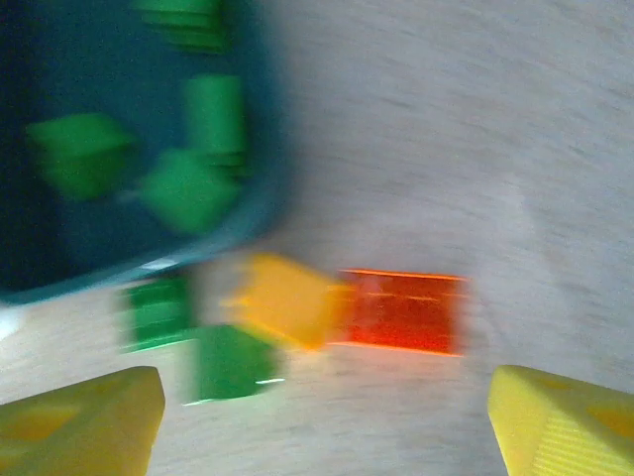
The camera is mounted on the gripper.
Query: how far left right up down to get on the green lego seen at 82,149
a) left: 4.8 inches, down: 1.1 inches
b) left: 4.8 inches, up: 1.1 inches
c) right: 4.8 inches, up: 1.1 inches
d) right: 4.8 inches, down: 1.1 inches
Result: b
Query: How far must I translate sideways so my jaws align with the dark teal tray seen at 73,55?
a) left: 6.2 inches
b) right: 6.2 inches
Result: a
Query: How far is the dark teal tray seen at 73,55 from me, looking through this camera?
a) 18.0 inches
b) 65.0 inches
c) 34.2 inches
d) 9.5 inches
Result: d
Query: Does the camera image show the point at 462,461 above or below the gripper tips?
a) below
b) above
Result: a
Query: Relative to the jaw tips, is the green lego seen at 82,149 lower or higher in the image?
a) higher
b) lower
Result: a
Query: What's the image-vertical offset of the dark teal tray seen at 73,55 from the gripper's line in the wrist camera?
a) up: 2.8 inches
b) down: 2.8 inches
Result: a
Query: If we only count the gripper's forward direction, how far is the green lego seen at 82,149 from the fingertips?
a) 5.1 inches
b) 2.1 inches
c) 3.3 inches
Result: a
